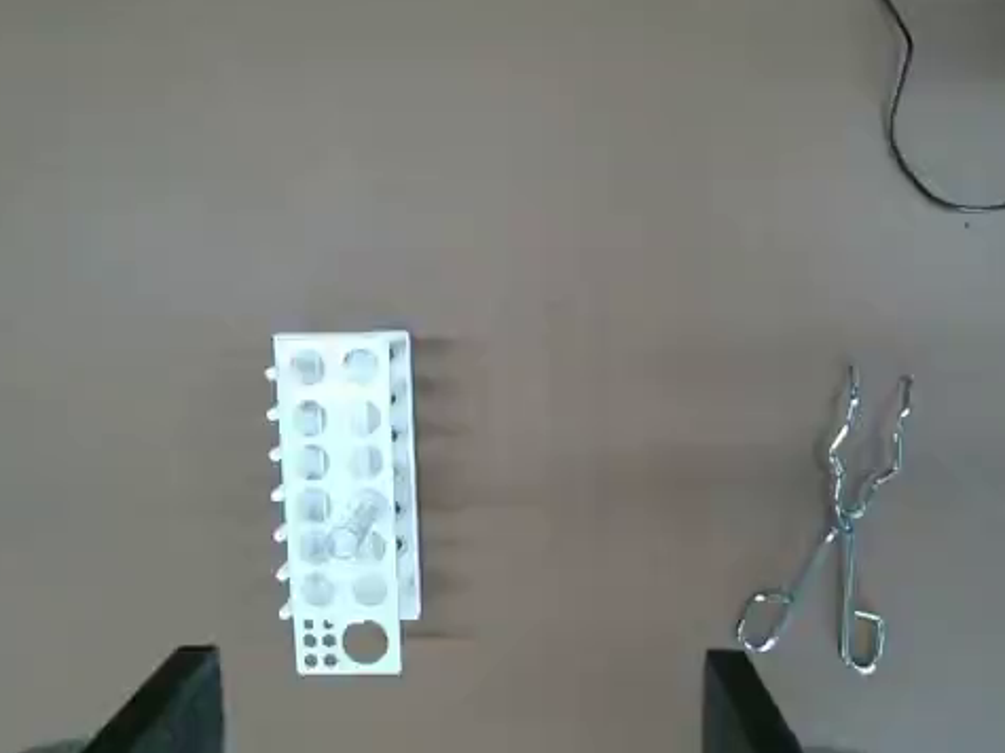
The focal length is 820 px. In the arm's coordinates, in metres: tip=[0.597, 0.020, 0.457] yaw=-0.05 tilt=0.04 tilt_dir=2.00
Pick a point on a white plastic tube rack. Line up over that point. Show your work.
White plastic tube rack: pixel (345, 502)
Where the gripper would land: (521, 405)
Gap right in the picture ≈ -0.111 m
Gap up in the picture ≈ -0.053 m
Picture right, in the arm's axes = (cos(yaw), sin(yaw)) = (cos(-0.05), sin(-0.05)) = (0.999, -0.050)
Picture up, in the arm's axes = (-sin(yaw), cos(yaw)) = (0.050, 0.999)
Move = gap right × picture right + gap up × picture up = -0.111 × (0.999, -0.050) + (-0.053) × (0.050, 0.999) = (-0.114, -0.047) m
Target = tip + move = (0.597, 0.020) + (-0.114, -0.047) = (0.483, -0.027) m
Length of the move = √((-0.114)² + (-0.047)²) = 0.123 m
Lined up before the move (within 0.02 m)? 0.123 ≥ 0.02, so no
